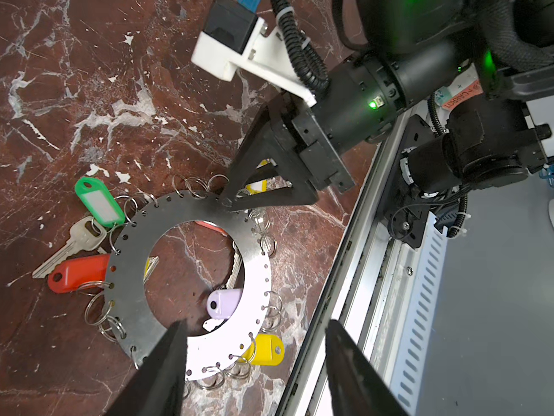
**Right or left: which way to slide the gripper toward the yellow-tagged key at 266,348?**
right

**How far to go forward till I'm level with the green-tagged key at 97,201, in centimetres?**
12.8 centimetres

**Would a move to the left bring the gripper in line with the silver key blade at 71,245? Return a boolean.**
true

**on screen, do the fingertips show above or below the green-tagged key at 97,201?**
below

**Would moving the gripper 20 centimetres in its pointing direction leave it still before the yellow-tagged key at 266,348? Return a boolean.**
false

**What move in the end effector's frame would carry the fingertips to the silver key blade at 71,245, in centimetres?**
left: 14.0 centimetres; down: 5.6 centimetres; forward: 11.4 centimetres

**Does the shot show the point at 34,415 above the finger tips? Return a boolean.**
false

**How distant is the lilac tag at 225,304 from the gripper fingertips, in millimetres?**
164 millimetres

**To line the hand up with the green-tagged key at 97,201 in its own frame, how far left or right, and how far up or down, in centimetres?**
left: 12.0 centimetres; down: 2.8 centimetres

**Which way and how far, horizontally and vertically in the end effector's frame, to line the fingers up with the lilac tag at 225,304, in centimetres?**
left: 2.4 centimetres; down: 11.6 centimetres

